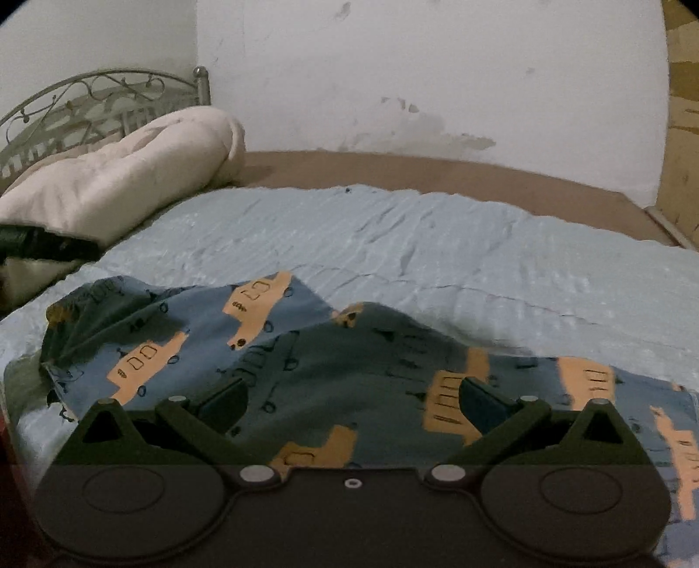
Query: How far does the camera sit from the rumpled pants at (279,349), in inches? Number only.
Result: 9.5
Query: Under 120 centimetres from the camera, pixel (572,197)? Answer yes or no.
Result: yes
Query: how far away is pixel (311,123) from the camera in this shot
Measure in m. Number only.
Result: 1.410
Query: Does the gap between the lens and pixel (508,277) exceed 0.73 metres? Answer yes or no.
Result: no
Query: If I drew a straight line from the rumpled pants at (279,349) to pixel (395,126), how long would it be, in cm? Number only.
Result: 129.9
